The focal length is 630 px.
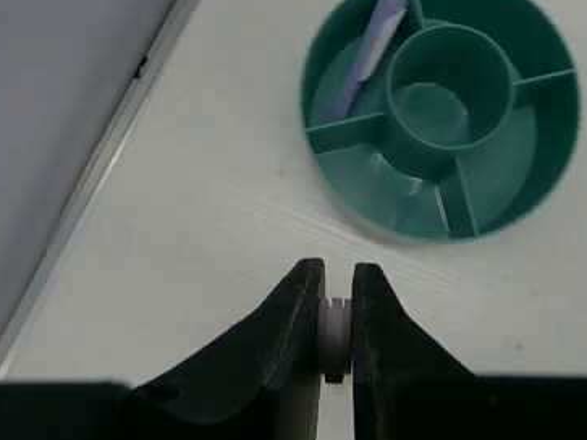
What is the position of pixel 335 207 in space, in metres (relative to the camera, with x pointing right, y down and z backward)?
(0.029, -0.008, -0.418)

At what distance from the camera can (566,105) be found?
0.33m

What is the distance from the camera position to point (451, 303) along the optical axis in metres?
0.41

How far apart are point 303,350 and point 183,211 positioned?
33.1 centimetres

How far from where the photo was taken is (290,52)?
431 mm

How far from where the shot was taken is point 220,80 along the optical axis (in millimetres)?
433

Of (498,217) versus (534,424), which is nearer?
(534,424)

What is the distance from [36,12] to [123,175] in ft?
0.41

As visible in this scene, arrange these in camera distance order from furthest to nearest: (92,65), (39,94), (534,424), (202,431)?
(92,65)
(39,94)
(202,431)
(534,424)

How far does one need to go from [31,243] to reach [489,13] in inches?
12.60

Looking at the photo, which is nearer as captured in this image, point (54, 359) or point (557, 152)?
point (557, 152)

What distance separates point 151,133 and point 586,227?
0.30 metres

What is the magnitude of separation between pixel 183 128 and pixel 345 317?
1.084 feet

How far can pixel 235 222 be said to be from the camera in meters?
0.42

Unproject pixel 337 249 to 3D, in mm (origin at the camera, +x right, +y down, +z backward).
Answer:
(29, 19, -415)

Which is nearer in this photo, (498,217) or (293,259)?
(498,217)

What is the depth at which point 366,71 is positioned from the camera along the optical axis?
36.4cm

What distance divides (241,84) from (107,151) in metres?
0.10

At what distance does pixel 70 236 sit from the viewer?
434 millimetres

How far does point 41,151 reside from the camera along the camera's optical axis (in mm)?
404

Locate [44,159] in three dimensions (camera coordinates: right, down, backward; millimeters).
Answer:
(-153, -38, -409)

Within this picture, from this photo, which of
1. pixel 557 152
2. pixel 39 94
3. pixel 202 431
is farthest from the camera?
pixel 39 94

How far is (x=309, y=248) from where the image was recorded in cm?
41.6
